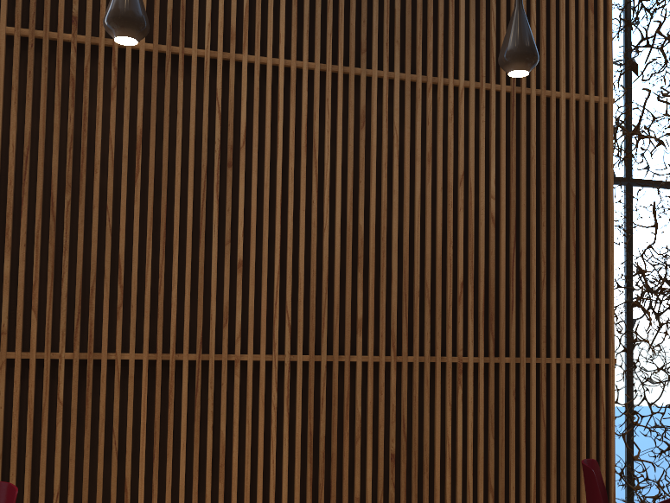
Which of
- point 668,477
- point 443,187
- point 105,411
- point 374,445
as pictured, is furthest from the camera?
point 668,477

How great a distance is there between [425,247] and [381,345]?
73cm

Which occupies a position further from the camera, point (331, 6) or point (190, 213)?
point (331, 6)

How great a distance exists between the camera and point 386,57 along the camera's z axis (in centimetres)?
526

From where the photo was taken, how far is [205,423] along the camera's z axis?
15.6 feet

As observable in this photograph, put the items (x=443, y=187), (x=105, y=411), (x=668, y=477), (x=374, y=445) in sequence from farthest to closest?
(x=668, y=477) → (x=443, y=187) → (x=374, y=445) → (x=105, y=411)

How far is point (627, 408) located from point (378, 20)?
3.32 m

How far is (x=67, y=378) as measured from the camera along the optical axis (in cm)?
460

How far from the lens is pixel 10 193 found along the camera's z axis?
15.1 ft

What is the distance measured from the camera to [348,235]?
5049 millimetres

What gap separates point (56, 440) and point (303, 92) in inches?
104

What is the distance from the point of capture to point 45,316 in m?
4.62

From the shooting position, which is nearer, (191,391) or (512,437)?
(191,391)

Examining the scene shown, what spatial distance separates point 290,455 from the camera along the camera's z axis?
15.9 feet

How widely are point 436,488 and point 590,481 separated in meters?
1.00

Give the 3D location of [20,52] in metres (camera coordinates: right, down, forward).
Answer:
(-1.88, -1.19, 4.77)

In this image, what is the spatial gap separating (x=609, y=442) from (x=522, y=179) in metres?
1.99

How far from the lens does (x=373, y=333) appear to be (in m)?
5.07

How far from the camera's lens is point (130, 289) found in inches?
187

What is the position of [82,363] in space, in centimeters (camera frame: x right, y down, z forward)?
(-151, 67, 463)

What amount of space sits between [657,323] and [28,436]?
467 cm

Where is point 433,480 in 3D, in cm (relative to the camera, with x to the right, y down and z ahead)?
(66, 154, 504)

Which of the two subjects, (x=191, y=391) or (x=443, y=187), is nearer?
(x=191, y=391)
